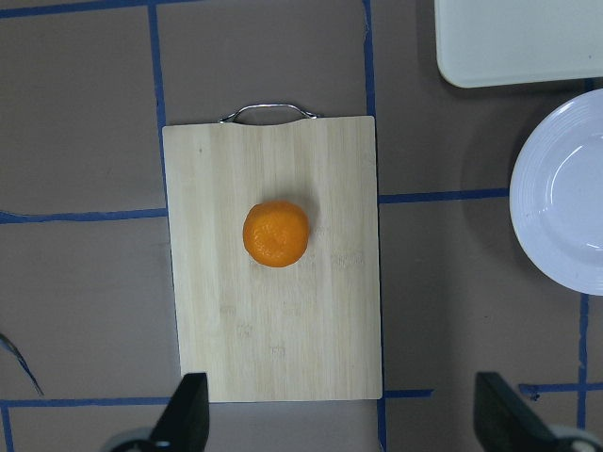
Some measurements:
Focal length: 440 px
Prompt: Ignore everything else; how wide is the orange? Round it.
Response: 0.07 meters

